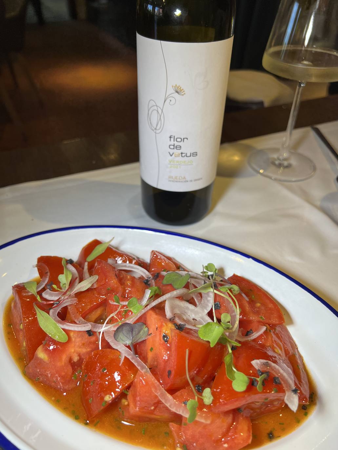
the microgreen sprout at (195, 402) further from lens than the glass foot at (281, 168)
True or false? False.
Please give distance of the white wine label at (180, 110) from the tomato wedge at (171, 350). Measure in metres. It comes to 0.174 m.
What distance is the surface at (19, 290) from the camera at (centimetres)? 38.5 cm.
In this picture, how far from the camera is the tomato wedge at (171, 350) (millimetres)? That's 337 mm.
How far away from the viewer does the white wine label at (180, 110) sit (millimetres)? I'd say 405 mm.
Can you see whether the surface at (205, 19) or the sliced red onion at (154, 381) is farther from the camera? Looks like the surface at (205, 19).
